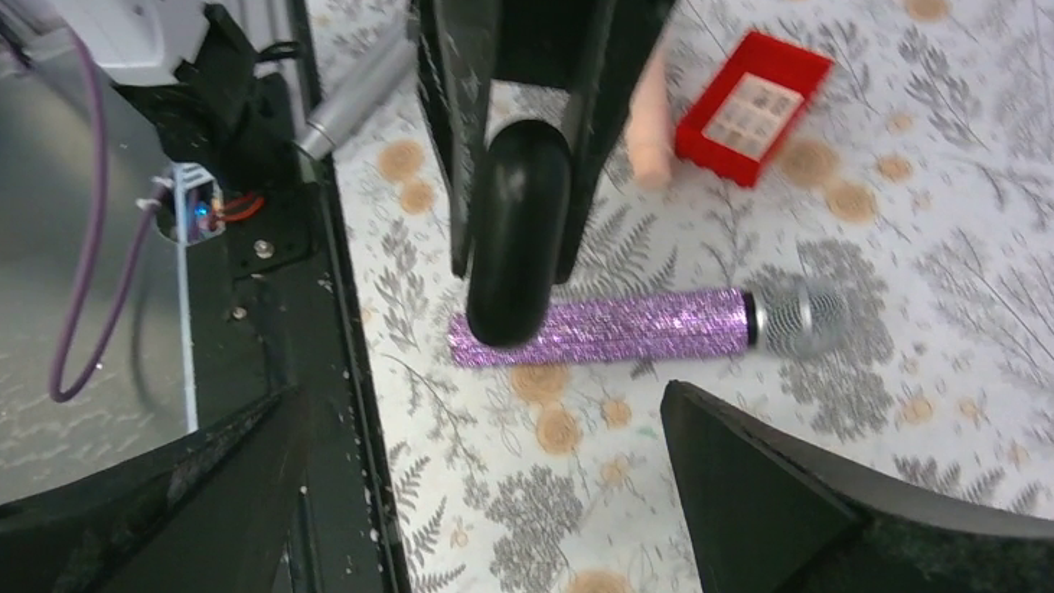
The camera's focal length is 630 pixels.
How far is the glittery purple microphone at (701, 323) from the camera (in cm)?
37.2
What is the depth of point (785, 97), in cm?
44.9
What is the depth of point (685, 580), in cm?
35.7
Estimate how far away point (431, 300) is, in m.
0.456
